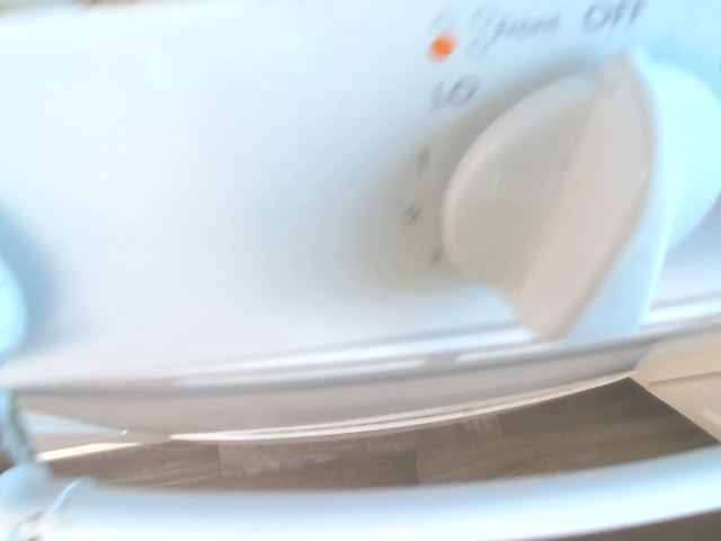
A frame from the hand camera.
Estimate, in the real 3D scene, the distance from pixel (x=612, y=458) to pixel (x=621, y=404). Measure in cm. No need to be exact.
Straight line: 8 cm.
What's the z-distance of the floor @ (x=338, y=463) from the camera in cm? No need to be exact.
That's 99 cm.
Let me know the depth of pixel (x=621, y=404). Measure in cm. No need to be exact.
That's 104 cm.
